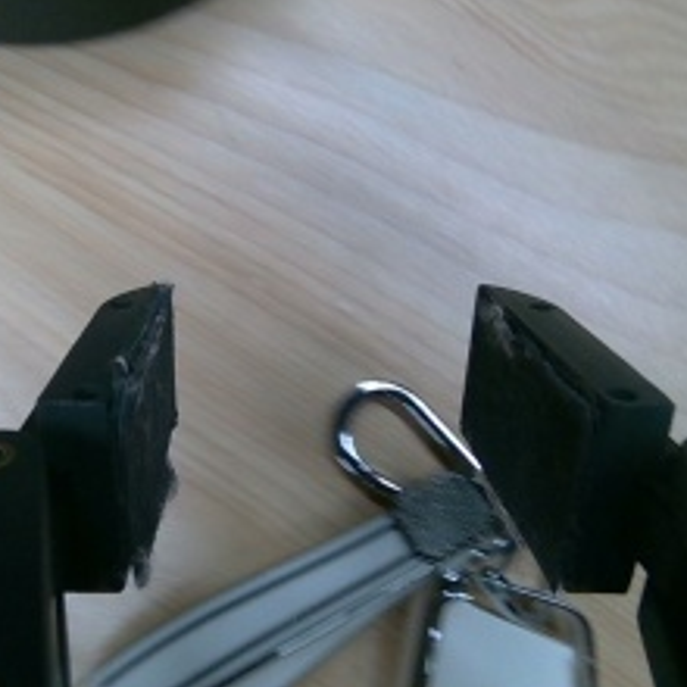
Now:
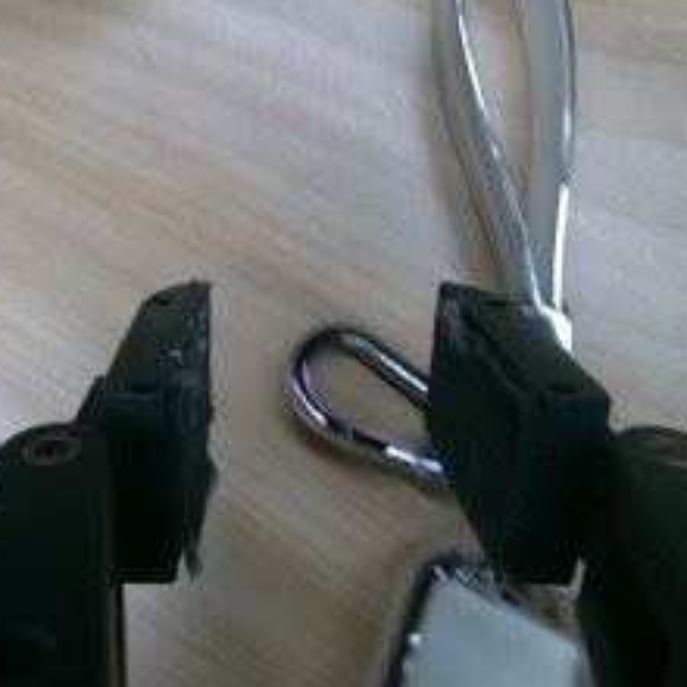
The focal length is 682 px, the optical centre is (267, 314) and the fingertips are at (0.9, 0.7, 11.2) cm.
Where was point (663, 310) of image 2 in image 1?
[673, 381]
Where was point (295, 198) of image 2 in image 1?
[356, 267]
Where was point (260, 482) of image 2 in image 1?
[318, 520]
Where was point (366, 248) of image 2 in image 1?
[417, 314]
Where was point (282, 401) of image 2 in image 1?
[332, 446]
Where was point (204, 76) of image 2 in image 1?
[279, 154]
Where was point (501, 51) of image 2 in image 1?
[538, 147]
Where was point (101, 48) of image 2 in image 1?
[188, 123]
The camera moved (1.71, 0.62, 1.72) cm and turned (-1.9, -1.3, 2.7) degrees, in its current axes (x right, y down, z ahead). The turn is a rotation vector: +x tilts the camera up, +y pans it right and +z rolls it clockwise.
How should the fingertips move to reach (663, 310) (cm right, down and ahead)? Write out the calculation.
Match in image 1: (673, 381)
Lens distortion: small
With the camera's turn undone = (673, 381) rotated by (1.9, 1.3, -2.7) degrees = (696, 339)
Shift in x = 696 - 663 = 33 px
Pixels from centre = 696 - 267 = 429 px
Depth = (focal length * move right - pixels from centre * move ahead) / shift = (682 * 1.71 - 429 * 1.72) / 33 = (1166.22 - 737.88) / 33 = 428.34 / 33 = 13.0 cm
Right of the camera = (x - centre x) * depth / focal length = (663 - 267) * 13.0 / 682 = 7.5 cm
Down from the camera = (y - centre y) * depth / focal length = (310 - 314) * 13.0 / 682 = -0.1 cm
From the fingertips = (right, down, depth) - fingertips = (7.5, -0.1, 13.0) - (0.9, 0.7, 11.2) = (6.6, -0.8, 1.8) cm
Between the fingers? no
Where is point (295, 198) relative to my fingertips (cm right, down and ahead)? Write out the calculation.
Match in image 1: (356, 267)
Lens distortion: small
With the camera's turn undone = (356, 267) rotated by (1.9, 1.3, -2.7) degrees = (369, 239)
Shift in x = 369 - 295 = 74 px
Pixels from centre = 369 - 267 = 102 px
Depth = (focal length * move right - pixels from centre * move ahead) / shift = (682 * 1.71 - 102 * 1.72) / 74 = (1166.22 - 175.44) / 74 = 990.78 / 74 = 13.4 cm
Right of the camera = (x - centre x) * depth / focal length = (295 - 267) * 13.4 / 682 = 0.6 cm
Down from the camera = (y - centre y) * depth / focal length = (198 - 314) * 13.4 / 682 = -2.3 cm
From the fingertips = (right, down, depth) - fingertips = (0.6, -2.3, 13.4) - (0.9, 0.7, 11.2) = (-0.3, -3.0, 2.2) cm
Between the fingers? no
